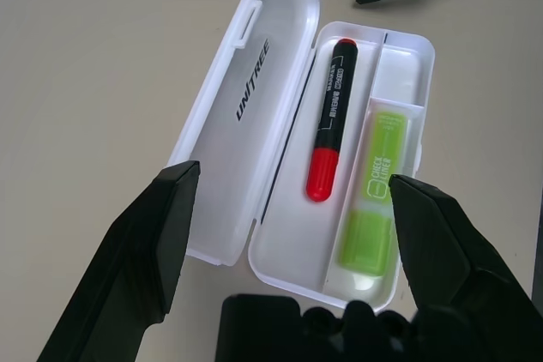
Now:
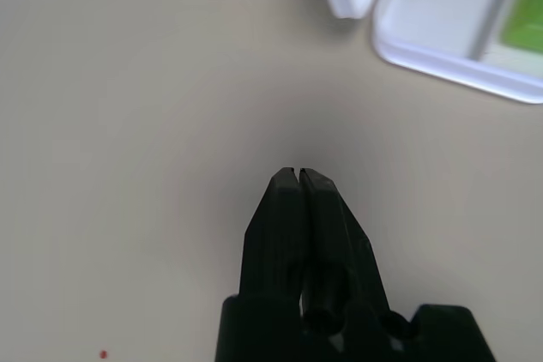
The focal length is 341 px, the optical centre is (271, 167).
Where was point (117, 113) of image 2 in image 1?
[33, 331]
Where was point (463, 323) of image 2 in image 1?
on the gripper
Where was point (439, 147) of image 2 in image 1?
hidden
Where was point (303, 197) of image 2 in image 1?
out of view
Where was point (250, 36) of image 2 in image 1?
hidden
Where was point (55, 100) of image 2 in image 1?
out of view
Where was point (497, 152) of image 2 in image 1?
hidden
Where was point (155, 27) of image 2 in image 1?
[79, 247]
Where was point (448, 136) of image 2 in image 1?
hidden
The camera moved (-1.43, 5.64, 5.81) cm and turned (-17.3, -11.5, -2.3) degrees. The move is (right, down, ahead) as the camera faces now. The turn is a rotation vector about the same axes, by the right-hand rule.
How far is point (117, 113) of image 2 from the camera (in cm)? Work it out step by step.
Match in image 1: (33, 331)
Lens distortion: small
With the camera's turn undone = (33, 331) rotated by (17.3, 11.5, 2.3) degrees = (134, 201)
Parallax in y = 201 − 113 = 88 px
Pixels from centre = 201 − 167 = 34 px
Depth = (focal length × move down − pixels from centre × move ahead) / parallax = (341 × 5.64 − 34 × 5.81) / 88 = (1923.24 − 197.54) / 88 = 1725.7 / 88 = 19.6 cm
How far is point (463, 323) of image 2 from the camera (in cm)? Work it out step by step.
Match in image 1: it moves with the camera, so can't triangulate
Depth by eye ≈ 6.2 cm
